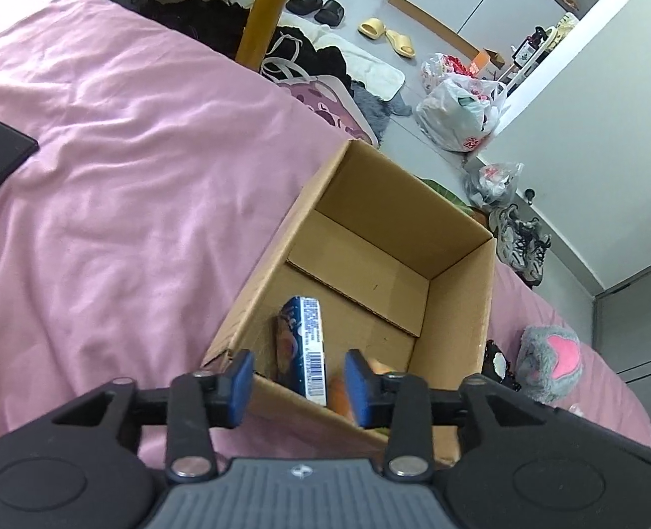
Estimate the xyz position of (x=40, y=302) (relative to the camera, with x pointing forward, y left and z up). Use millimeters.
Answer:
(208, 206, -27)

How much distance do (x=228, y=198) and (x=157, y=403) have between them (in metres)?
0.25

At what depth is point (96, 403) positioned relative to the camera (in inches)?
3.03

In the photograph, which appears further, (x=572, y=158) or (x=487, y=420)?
(x=572, y=158)

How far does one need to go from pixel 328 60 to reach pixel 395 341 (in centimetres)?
109.0

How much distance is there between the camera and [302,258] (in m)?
0.32

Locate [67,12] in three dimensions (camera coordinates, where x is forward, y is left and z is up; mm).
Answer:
(325, 347, 354)

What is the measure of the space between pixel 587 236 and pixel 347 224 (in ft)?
4.59

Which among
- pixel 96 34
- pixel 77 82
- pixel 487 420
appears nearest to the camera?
pixel 487 420

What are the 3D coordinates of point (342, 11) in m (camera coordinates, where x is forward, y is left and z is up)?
(1.473, -0.104, 1.211)

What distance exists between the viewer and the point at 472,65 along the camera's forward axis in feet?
4.83

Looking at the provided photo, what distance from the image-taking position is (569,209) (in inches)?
47.89

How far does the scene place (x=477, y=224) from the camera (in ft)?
0.97

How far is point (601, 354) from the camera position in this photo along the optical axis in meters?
1.19

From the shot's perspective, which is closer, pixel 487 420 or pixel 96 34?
pixel 487 420

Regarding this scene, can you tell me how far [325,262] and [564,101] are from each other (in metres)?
1.14

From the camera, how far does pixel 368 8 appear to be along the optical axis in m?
1.76

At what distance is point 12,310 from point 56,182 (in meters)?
0.12

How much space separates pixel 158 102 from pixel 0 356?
0.927ft

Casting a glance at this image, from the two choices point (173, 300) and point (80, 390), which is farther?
point (173, 300)

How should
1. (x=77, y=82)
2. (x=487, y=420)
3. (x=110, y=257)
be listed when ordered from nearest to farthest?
(x=487, y=420) → (x=110, y=257) → (x=77, y=82)

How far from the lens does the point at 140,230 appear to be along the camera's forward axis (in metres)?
0.27

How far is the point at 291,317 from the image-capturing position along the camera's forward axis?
0.24 m
